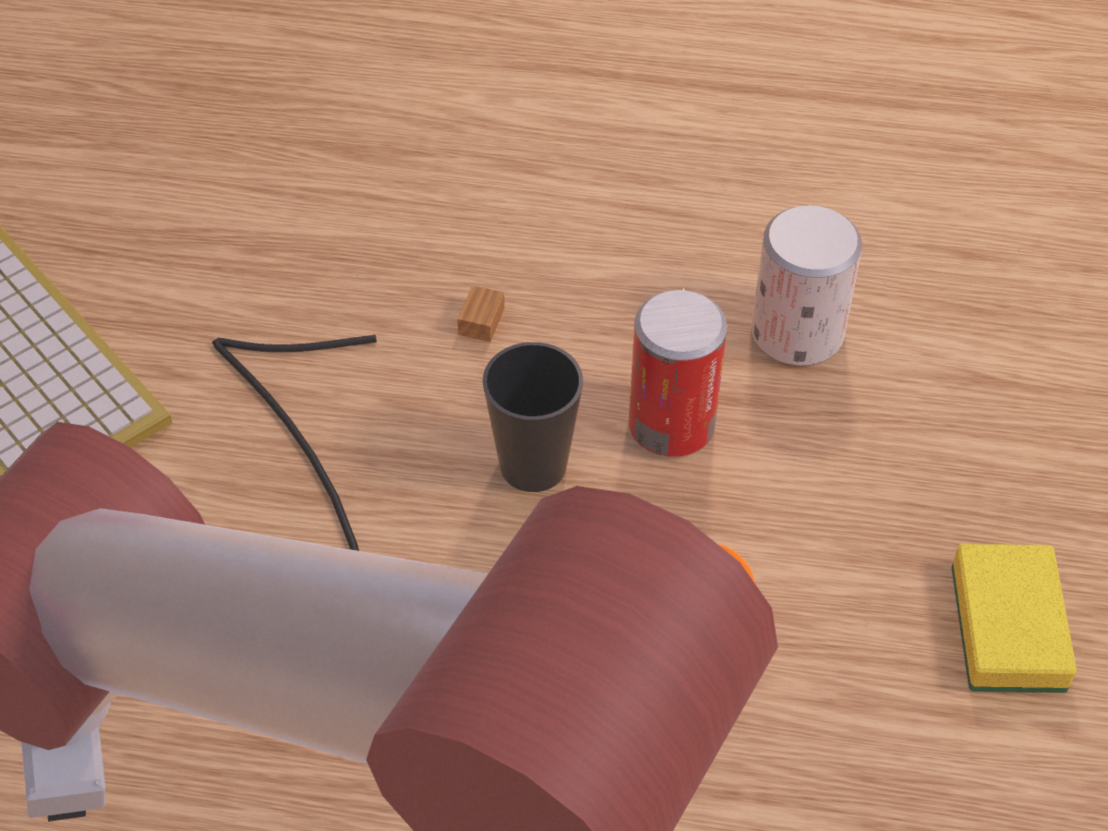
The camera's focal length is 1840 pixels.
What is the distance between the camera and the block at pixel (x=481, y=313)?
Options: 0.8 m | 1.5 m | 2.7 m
1.5 m
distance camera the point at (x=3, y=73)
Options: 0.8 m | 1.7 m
1.7 m
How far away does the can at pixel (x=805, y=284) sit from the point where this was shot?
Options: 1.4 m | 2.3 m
1.4 m
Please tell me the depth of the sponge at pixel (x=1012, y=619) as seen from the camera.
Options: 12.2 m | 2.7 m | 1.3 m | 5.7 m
1.3 m
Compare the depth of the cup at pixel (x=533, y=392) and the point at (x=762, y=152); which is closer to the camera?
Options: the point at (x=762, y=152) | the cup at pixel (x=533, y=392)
the cup at pixel (x=533, y=392)
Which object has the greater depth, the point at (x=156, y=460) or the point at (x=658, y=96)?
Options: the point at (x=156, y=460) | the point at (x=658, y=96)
the point at (x=658, y=96)
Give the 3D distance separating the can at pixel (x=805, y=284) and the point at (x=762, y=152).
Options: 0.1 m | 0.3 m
0.3 m
